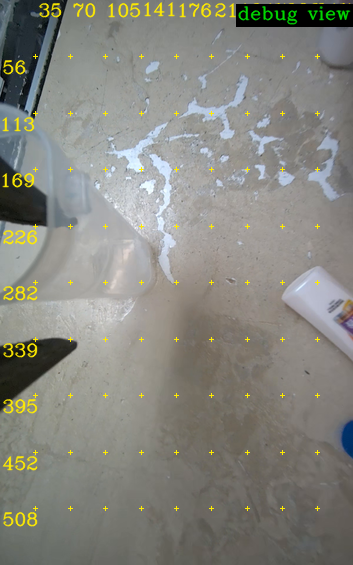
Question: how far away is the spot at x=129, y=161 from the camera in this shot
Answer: About 21.9 cm.

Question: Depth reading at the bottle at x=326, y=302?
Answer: 15.6 cm, roughly.

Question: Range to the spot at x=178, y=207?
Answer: It's about 20.6 cm away.

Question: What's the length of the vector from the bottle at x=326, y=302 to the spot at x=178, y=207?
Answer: My estimate is 15.1 cm.

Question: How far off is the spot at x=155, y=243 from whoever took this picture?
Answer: 20.6 cm from the camera.

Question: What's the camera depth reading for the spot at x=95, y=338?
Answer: Depth: 20.7 cm.

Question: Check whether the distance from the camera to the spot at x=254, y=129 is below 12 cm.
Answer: Nope.

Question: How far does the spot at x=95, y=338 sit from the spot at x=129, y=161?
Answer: roughly 19.4 cm

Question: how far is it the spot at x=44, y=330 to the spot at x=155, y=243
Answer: approx 14.6 cm

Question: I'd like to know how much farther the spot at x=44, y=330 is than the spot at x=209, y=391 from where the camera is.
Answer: By about 2.9 cm.

